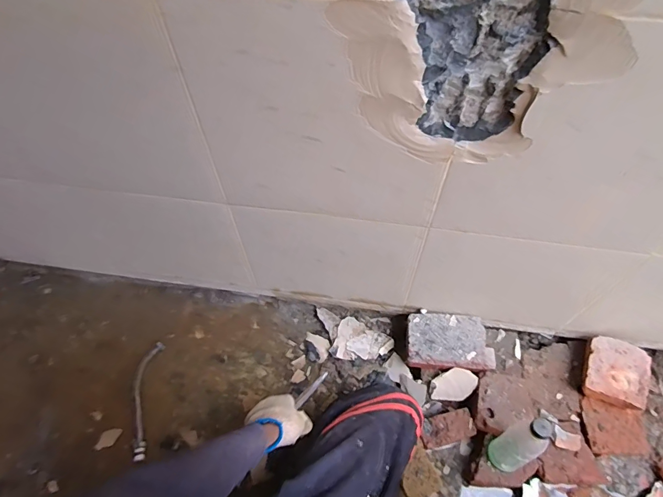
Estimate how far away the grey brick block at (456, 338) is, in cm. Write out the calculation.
Opposite edges: (406, 344), (493, 349)
Real size ~ 18.5 cm
Apparent size = sqrt((493 - 406)**2 + (349 - 344)**2) = 87 px
Focal length ~ 400 px
Depth = focal length * real size / apparent size = 400 * 18.5 / 87 = 85.1 cm
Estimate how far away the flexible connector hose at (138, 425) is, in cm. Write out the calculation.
Opposite edges: (156, 342), (135, 462)
Real size ~ 26.0 cm
Apparent size = sqrt((156 - 135)**2 + (462 - 342)**2) = 122 px
Depth = focal length * real size / apparent size = 400 * 26.0 / 122 = 85.2 cm
